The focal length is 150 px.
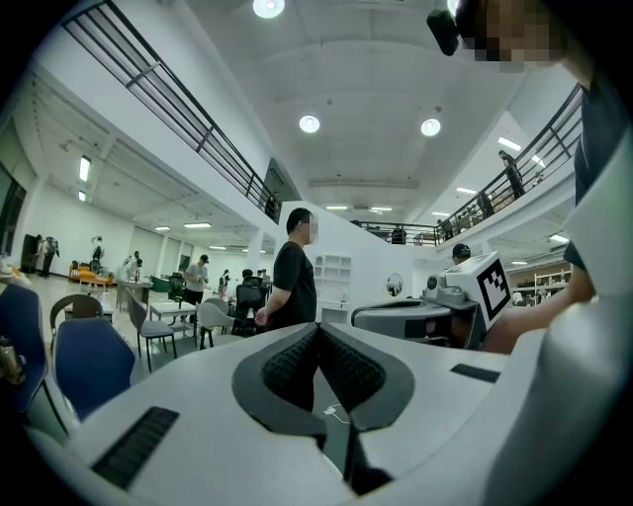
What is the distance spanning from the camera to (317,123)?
340.0 cm

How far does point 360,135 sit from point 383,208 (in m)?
4.816

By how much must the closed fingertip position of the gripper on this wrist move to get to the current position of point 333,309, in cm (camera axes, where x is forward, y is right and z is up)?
(349.5, 39.2, -141.3)

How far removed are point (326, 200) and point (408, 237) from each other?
4873 millimetres

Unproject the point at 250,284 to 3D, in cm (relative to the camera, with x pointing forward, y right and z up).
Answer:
(234.3, -111.4, -54.4)

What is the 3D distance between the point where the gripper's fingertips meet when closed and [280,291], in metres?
0.793

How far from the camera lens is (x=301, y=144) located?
194.26 inches

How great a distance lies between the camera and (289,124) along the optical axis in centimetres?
409.3

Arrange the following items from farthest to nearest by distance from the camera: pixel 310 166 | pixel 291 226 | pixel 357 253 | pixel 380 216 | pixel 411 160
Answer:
pixel 380 216 → pixel 310 166 → pixel 411 160 → pixel 357 253 → pixel 291 226

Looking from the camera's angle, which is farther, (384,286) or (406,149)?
(406,149)

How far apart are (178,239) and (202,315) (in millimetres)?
7142

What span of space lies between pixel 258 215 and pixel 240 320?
9.272 ft

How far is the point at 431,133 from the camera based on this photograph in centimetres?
286.7

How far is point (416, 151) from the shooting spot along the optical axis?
14.309ft

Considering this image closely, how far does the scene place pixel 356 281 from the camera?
391.4 centimetres

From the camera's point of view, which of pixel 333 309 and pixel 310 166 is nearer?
pixel 333 309

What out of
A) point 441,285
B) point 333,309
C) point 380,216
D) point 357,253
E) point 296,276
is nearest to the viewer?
point 441,285

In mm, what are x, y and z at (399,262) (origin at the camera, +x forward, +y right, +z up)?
(3988, 2324, -314)

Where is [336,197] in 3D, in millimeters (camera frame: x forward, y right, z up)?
(8061, 1055, 3039)

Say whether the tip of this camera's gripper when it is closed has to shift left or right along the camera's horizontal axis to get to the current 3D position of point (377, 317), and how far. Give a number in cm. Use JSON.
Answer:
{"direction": "right", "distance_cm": 5.4}

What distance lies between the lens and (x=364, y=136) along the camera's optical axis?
430.2 cm

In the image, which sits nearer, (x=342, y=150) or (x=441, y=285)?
(x=441, y=285)

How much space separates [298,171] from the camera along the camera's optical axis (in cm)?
593.6

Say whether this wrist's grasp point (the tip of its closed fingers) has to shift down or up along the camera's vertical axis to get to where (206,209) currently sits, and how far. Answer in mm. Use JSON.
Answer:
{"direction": "up", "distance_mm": 1152}

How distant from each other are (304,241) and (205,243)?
7704 millimetres

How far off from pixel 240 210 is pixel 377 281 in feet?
12.566

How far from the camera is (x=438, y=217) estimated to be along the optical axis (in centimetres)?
691.0
